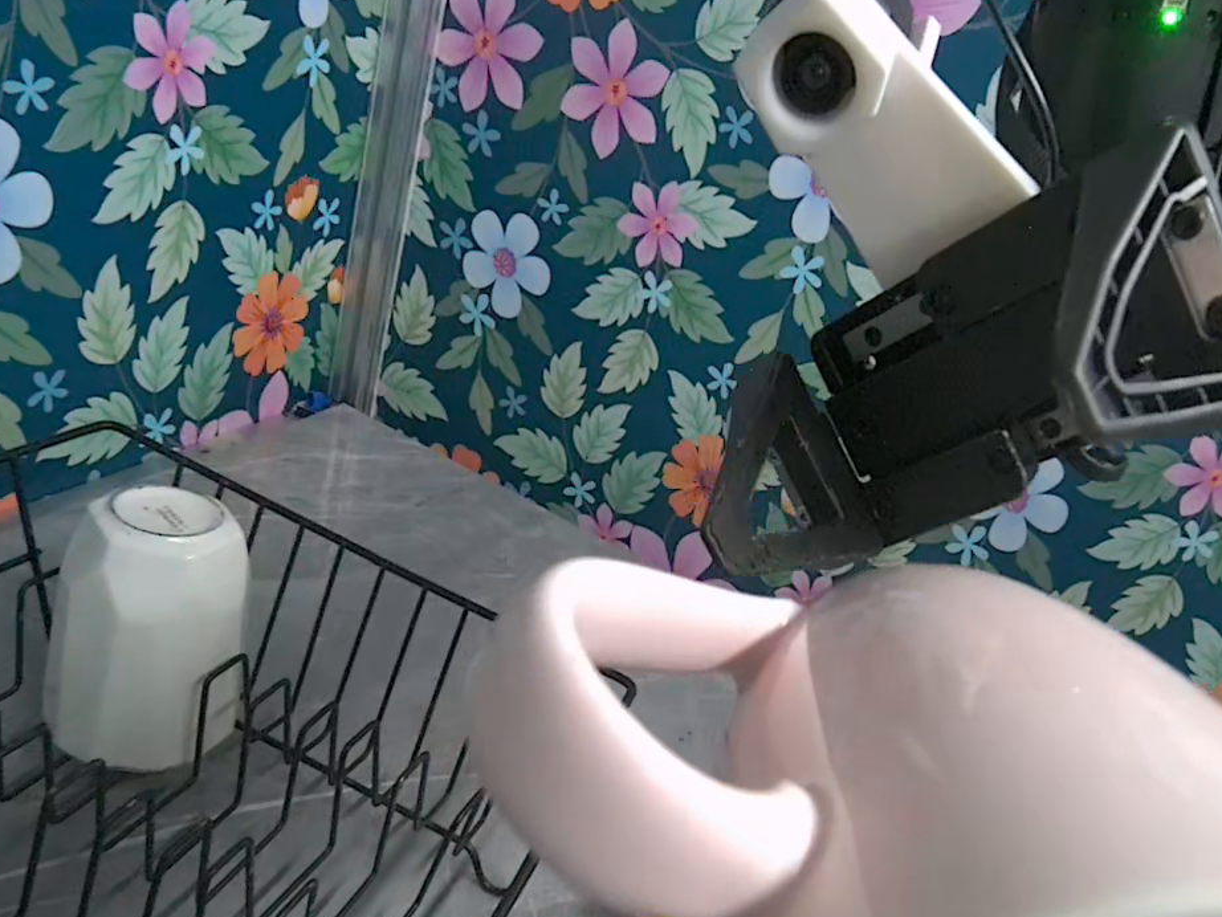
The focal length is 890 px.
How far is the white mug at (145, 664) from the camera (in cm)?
39.7
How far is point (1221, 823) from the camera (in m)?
0.070
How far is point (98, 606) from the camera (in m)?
0.390
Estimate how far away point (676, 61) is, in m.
0.716
